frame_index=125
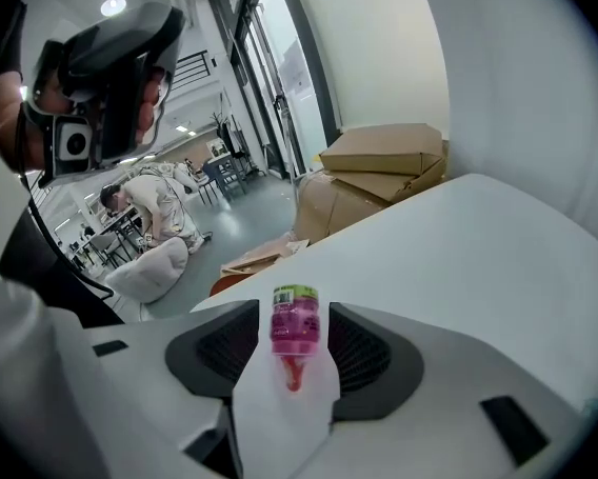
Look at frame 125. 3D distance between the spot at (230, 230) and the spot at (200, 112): 172.6 in.
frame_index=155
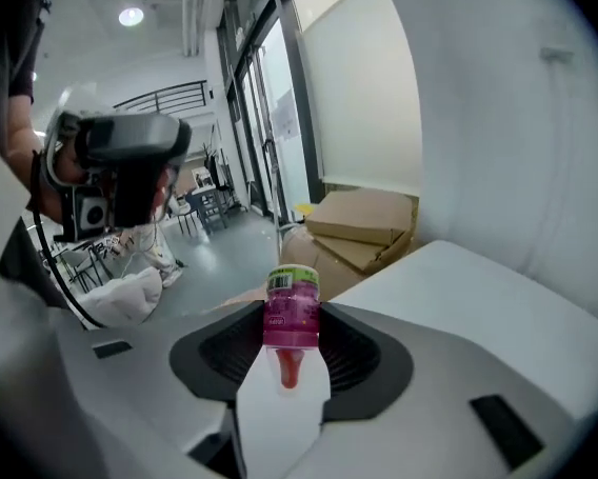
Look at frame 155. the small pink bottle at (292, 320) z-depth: 3.6 in.
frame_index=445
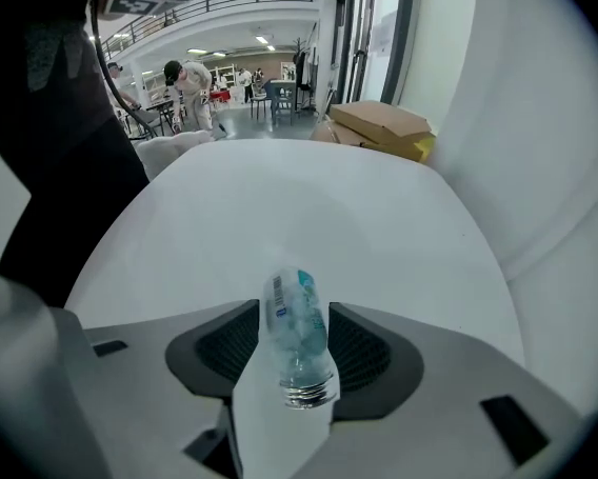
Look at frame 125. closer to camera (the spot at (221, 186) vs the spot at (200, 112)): The spot at (221, 186).
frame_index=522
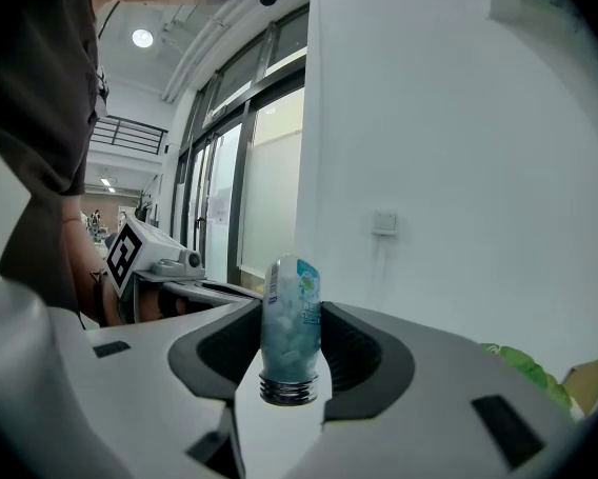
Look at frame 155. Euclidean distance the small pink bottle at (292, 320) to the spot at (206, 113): 203.8 in.
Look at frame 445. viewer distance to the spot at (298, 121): 108.7 in.
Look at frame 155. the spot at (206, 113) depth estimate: 123.8 in.
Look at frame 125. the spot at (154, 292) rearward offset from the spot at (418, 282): 41.4 in.
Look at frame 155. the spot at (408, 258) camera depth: 12.7 in.
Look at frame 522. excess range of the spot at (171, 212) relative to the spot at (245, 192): 57.2 in.
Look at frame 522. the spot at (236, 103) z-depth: 56.6 in.
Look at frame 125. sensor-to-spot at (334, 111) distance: 37.6 in.
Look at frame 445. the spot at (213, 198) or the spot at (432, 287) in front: The spot at (432, 287).
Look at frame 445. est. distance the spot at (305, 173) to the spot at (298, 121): 134.3 in.
